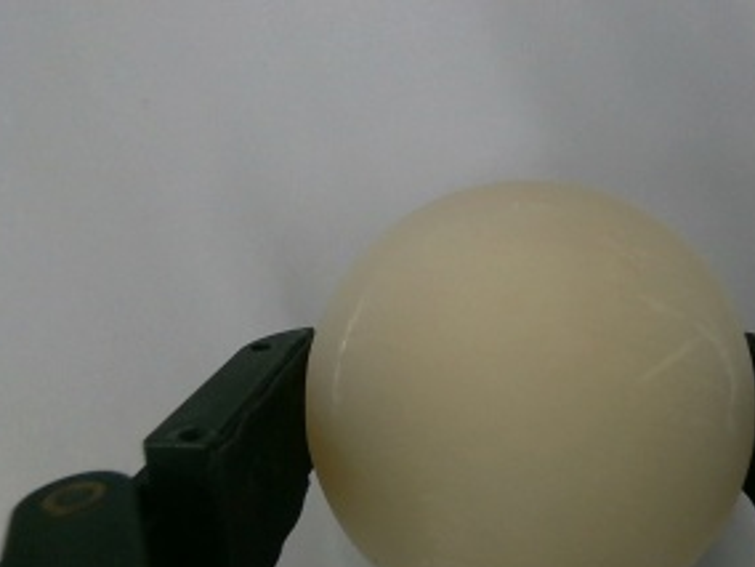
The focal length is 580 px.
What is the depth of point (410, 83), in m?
0.112
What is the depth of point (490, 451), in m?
0.074
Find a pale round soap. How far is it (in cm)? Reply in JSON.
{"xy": [533, 379], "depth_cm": 7.3}
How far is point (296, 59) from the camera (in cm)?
11.3
